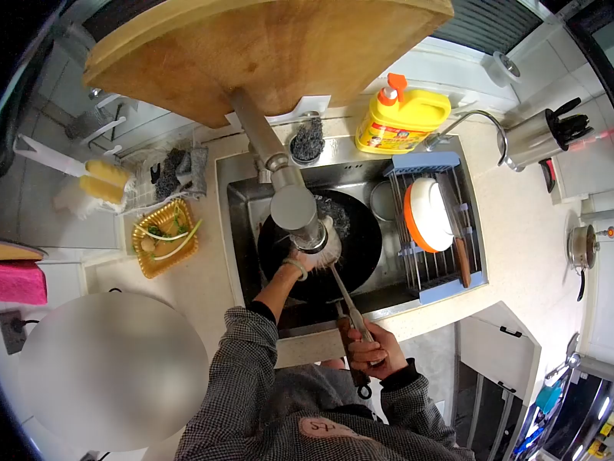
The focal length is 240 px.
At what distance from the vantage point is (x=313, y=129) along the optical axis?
1.587 ft

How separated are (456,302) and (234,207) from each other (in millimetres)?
620

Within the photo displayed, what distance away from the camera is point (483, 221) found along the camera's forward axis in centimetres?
53.2

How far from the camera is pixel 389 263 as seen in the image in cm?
88.2

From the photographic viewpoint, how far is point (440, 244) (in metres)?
0.52

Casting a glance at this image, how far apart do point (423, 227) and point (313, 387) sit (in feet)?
1.69

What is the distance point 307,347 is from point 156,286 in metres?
0.42

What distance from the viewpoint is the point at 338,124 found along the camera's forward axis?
1.779 feet

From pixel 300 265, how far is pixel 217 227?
0.21 meters

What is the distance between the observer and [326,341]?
497mm

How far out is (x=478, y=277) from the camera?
0.52 m

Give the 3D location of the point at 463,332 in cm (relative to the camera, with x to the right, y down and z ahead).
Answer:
(95.0, 62.4, 111.3)

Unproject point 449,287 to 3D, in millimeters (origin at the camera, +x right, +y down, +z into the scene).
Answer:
(361, 144, 512)

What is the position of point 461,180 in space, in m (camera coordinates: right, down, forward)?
(0.430, -0.150, 0.552)

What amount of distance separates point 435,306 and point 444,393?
5.156 ft

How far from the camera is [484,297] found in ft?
1.71

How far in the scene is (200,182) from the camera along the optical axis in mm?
458
